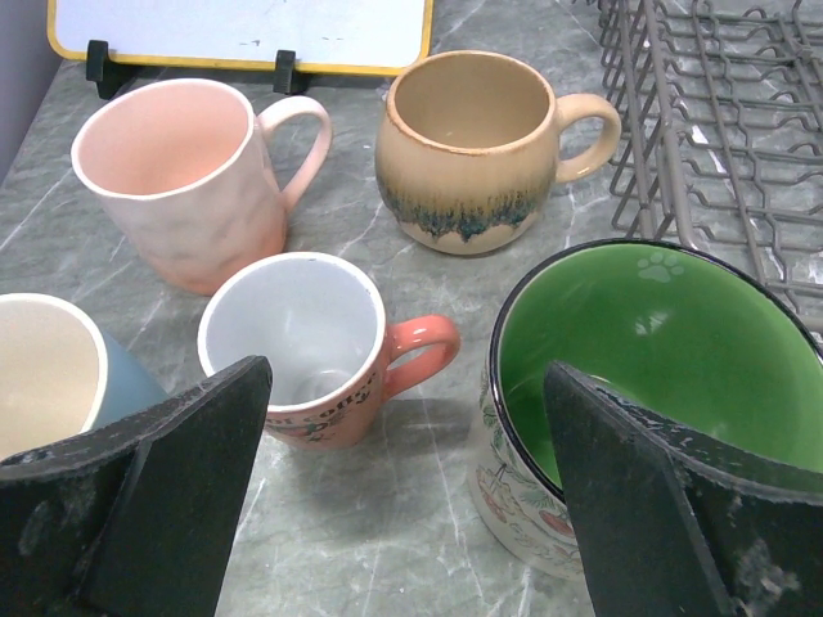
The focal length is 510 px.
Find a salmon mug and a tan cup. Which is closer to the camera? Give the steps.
Salmon mug: pixel (172, 157), depth ≈ 28.8 cm
Tan cup: pixel (467, 153), depth ≈ 22.9 cm
Comparison: 22.9 < 28.8
Answer: tan cup
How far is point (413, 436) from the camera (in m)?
0.252
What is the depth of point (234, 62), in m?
0.381
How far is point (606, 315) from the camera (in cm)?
20.6
